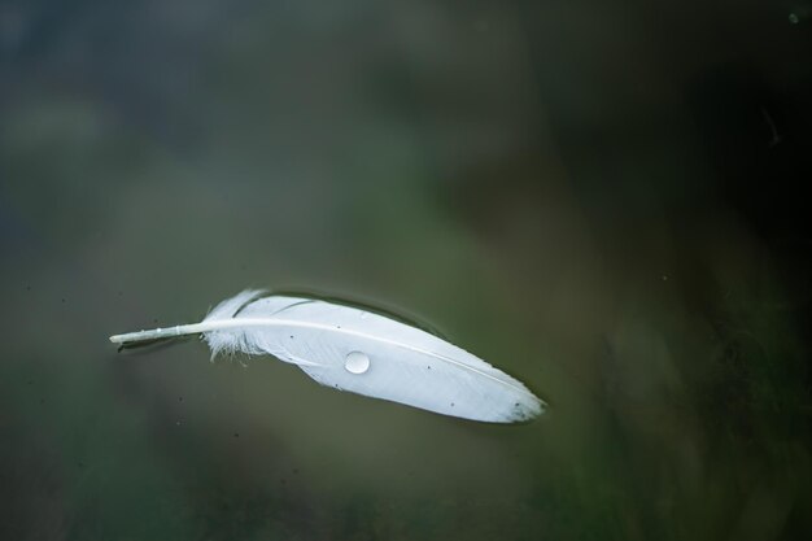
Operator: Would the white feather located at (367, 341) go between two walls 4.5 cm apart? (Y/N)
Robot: Y.
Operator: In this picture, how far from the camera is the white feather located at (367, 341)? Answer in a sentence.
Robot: From where the picture was taken, the white feather located at (367, 341) is about 30.3 cm away.
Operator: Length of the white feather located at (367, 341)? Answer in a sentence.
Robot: The object referred to as the white feather located at (367, 341) is roughly 11.3 cm long.
